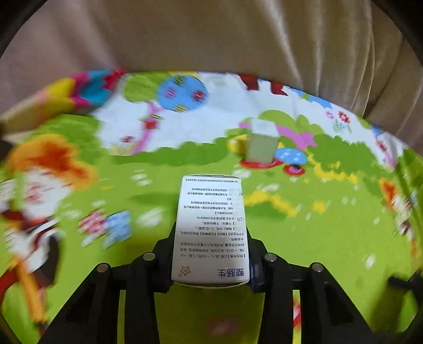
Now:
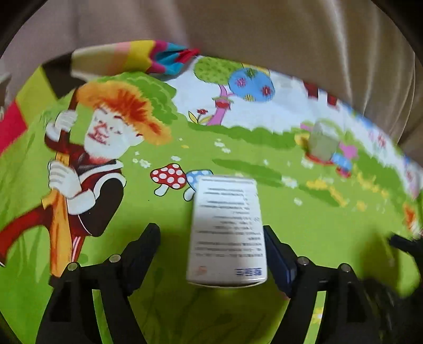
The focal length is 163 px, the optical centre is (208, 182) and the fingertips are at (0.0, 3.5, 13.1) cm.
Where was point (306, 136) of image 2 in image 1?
[243, 137]
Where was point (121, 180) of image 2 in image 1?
[62, 233]
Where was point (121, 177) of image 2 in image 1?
[61, 230]
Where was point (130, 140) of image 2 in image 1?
[60, 193]
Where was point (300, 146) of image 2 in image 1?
[235, 152]
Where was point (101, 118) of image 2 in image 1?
[33, 180]
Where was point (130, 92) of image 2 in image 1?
[54, 142]
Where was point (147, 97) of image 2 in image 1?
[71, 141]
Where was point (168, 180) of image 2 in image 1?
[91, 229]
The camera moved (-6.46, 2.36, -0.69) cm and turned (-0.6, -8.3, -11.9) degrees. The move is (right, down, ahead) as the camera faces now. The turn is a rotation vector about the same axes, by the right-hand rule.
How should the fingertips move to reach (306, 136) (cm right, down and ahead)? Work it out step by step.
In image 1: (243, 137)
Lens distortion: too large to triangulate
Depth ≈ 23.5 cm
Right of the camera ≈ 16.7 cm
Down from the camera ≈ -8.0 cm
Offset = (right, down, depth) - fingertips = (16.7, -8.0, 23.5) - (0.0, 3.5, 13.1) = (16.7, -11.5, 10.4) cm
Between the fingers? no
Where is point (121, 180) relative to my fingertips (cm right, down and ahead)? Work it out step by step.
In image 1: (62, 233)
Lens distortion: too large to triangulate
Depth ≈ 14.0 cm
Right of the camera ≈ -8.3 cm
Down from the camera ≈ -0.2 cm
Offset = (right, down, depth) - fingertips = (-8.3, -0.2, 14.0) - (0.0, 3.5, 13.1) = (-8.3, -3.7, 0.9) cm
Between the fingers? no
